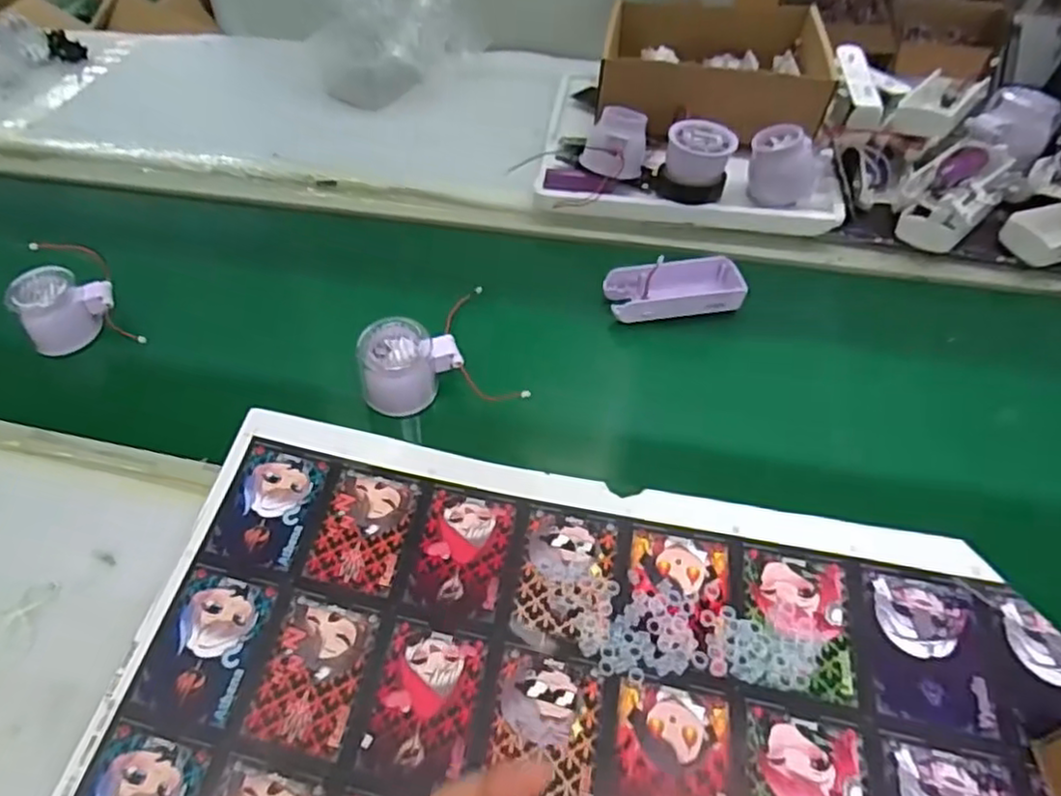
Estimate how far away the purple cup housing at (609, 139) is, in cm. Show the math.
Opposite edges: (628, 108), (605, 177)
Real size: about 6.8 cm
Size in the image = sqrt((628 - 605)^2 + (177 - 108)^2) = 73 px
Focal length: about 680 px
Depth = focal length * real size / size in the image = 680 * 6.8 / 73 = 63.3 cm
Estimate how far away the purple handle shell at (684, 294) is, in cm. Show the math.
Opposite edges: (603, 297), (744, 279)
Real size: about 12.3 cm
Size in the image = sqrt((744 - 603)^2 + (297 - 279)^2) = 142 px
Depth = focal length * real size / size in the image = 680 * 12.3 / 142 = 58.9 cm
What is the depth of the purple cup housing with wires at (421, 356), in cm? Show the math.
Opposite edges: (356, 345), (530, 396)
Real size: about 14.6 cm
Size in the image = sqrt((530 - 356)^2 + (396 - 345)^2) = 181 px
Depth = focal length * real size / size in the image = 680 * 14.6 / 181 = 54.9 cm
